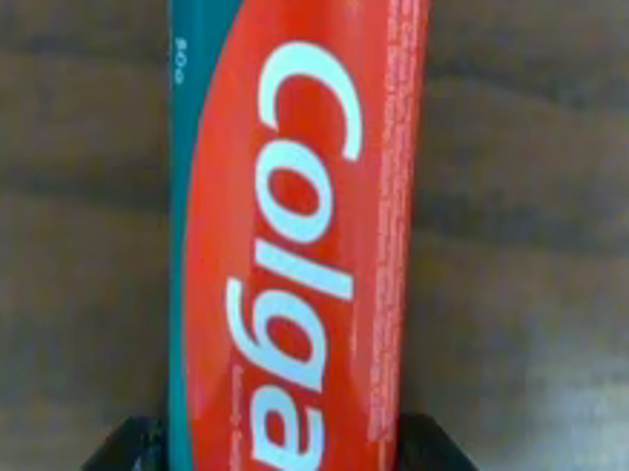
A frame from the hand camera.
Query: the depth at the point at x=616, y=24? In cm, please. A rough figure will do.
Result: 9 cm.
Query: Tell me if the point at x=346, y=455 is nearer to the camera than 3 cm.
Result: Nope.
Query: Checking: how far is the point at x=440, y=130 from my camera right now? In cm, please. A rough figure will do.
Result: Depth: 9 cm.
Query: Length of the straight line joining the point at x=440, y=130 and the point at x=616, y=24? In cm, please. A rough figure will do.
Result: Just about 2 cm.
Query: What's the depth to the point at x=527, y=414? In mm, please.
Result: I'd estimate 100 mm.
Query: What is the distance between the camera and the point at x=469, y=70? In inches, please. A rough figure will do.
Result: Looks like 4 in.
